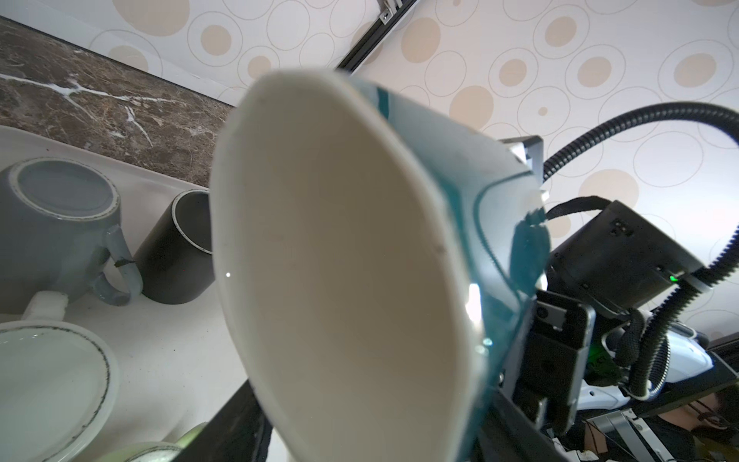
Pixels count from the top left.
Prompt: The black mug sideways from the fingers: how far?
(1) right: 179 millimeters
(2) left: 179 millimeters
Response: 2

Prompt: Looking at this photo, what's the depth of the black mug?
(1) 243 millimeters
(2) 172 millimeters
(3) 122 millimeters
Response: 1

